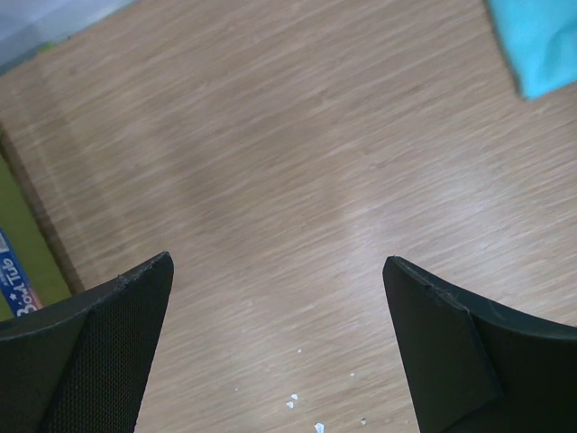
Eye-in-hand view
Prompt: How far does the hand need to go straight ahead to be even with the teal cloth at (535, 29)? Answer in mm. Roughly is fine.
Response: 244 mm

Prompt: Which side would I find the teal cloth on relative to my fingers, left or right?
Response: Right

